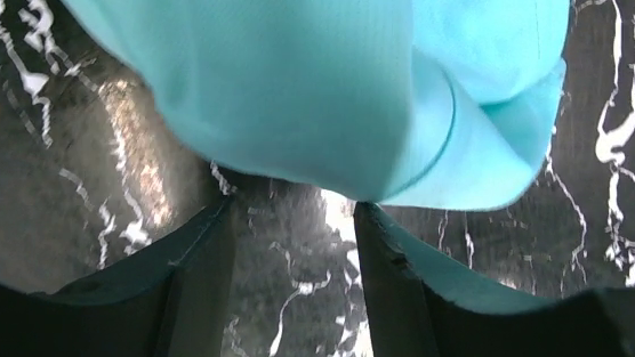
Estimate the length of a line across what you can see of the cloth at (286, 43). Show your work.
Physical span ≈ 16.5 cm
Endpoints: (101, 43), (563, 43)
Span in the image = 563 - 101 = 462 px
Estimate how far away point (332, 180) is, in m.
0.12
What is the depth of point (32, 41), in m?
0.16
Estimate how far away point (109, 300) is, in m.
0.07
